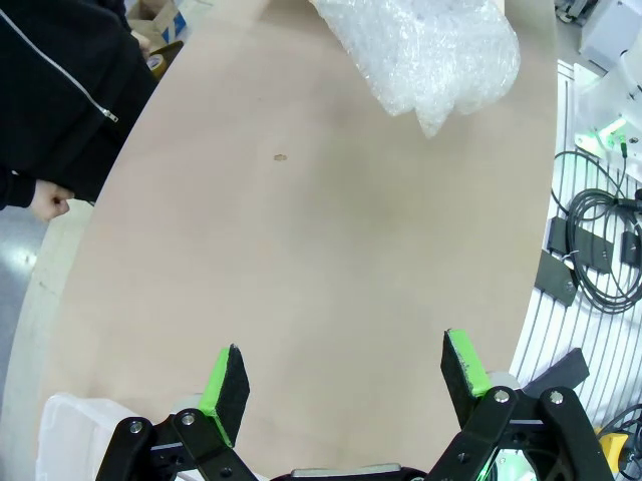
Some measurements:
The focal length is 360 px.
deeper object, the surface at <38, 225> vs the surface at <361, 373> ... The surface at <38, 225>
camera-to-surface at <435, 371> distance ... 38.8 centimetres
camera-to-surface at <320, 182> distance ... 44.1 centimetres
range the surface at <435, 371> to the surface at <361, 373> ... 8.7 centimetres
farther one between the surface at <56, 174> and the surface at <227, 194> ... The surface at <56, 174>
viewer distance to the surface at <263, 381> ... 39.7 centimetres
